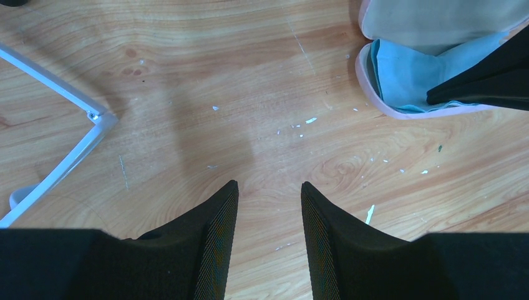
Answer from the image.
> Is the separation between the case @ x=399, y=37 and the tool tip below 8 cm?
No.
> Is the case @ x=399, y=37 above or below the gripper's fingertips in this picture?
Above.
